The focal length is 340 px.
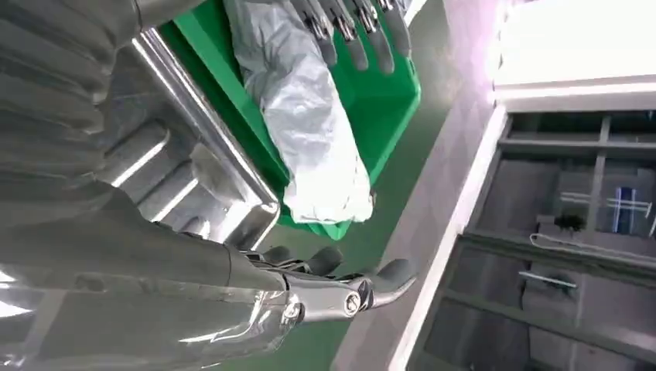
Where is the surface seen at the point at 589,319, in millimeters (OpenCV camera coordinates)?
(1754, 890, 2225)

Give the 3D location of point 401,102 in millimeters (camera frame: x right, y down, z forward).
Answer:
(111, -130, 511)

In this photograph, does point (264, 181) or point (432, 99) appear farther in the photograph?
point (432, 99)

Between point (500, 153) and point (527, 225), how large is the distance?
0.78 metres

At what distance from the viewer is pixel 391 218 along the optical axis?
728 mm

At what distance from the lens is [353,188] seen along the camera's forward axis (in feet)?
1.07

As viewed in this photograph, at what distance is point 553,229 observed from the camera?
2730mm

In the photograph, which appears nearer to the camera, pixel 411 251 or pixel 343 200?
pixel 343 200

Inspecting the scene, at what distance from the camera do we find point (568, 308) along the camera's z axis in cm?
231.5

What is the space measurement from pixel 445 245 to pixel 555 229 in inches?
35.86

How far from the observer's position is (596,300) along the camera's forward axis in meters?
2.26

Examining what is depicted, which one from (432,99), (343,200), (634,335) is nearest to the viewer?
(343,200)

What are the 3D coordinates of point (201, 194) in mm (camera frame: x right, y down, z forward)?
(-123, 7, 322)

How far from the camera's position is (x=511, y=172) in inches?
123.56

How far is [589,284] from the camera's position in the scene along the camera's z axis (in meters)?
2.31

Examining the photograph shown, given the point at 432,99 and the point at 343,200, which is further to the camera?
the point at 432,99

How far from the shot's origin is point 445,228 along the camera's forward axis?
9.385 feet

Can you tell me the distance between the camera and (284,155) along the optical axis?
303mm

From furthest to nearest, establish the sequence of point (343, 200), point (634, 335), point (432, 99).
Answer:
1. point (634, 335)
2. point (432, 99)
3. point (343, 200)

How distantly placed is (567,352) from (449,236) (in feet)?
3.53

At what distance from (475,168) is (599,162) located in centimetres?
93.3

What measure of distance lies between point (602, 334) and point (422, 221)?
1.34m

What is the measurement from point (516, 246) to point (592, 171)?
0.96m
